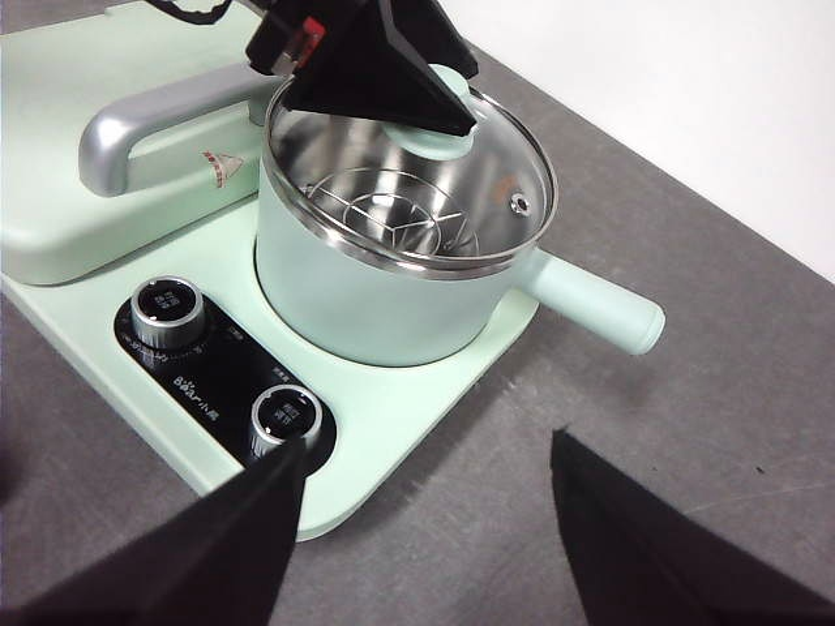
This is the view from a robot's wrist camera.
To end up at the steel handle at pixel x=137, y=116, should the lid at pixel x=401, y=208 be nudged left or right?
Answer: Left
which way vertically in the image should the gripper go to back away from the steel handle, down or up?
Answer: Down
